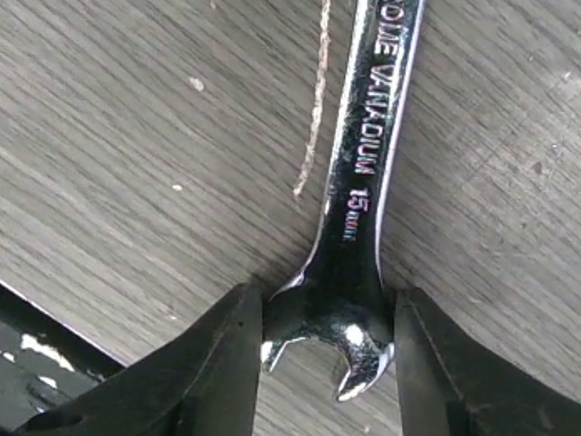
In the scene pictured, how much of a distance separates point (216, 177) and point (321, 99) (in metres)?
0.028

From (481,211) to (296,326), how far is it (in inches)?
1.91

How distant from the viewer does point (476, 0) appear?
4.84 inches

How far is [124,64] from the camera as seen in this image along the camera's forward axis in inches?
5.29

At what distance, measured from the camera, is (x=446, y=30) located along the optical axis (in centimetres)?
12.6

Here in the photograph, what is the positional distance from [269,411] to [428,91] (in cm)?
8.8

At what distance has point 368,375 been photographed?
0.154m

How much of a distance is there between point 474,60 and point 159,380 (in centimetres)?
8.4

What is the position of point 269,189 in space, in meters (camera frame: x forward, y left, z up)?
(0.142, 0.004, 0.006)

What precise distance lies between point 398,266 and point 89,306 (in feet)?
0.239

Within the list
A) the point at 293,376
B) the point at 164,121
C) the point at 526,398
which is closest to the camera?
the point at 526,398

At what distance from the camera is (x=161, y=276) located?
0.152m

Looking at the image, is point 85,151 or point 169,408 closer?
point 169,408

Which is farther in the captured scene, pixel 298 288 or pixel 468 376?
pixel 298 288

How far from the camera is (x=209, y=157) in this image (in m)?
0.140

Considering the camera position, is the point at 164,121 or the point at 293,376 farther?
the point at 293,376

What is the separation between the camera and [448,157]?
0.135 m

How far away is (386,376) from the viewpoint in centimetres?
15.7

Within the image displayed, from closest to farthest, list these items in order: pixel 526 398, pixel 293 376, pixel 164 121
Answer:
pixel 526 398 < pixel 164 121 < pixel 293 376

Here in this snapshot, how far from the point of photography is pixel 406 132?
134 millimetres

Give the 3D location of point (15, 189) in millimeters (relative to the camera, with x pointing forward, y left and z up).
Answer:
(147, 60, 6)

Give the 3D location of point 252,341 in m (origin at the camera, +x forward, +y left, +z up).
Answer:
(0.145, 0.008, -0.027)
